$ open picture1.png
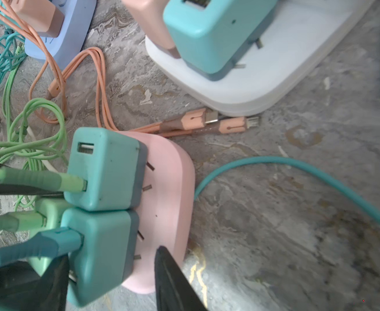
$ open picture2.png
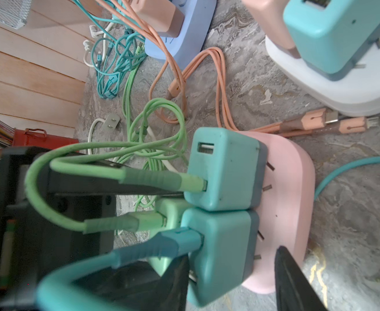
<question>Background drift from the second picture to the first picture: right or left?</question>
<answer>left</answer>
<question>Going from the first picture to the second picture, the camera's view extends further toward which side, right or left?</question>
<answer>left</answer>
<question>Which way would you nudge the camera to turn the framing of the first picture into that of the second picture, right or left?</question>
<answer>left</answer>
